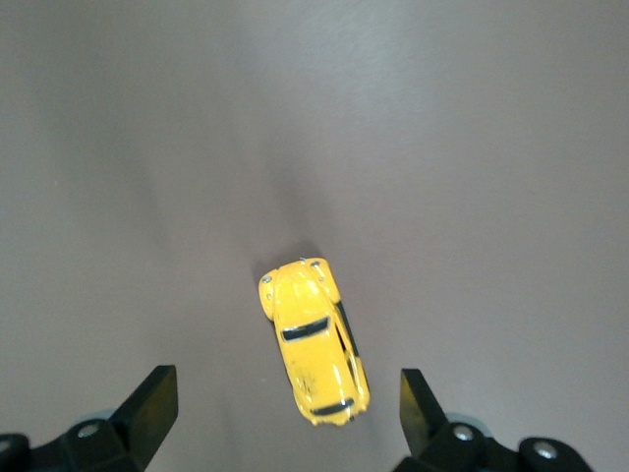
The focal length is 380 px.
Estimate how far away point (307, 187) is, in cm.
24.8
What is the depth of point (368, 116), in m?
0.245
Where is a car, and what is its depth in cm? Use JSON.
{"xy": [312, 338], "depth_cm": 21.3}
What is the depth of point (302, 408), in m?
0.222
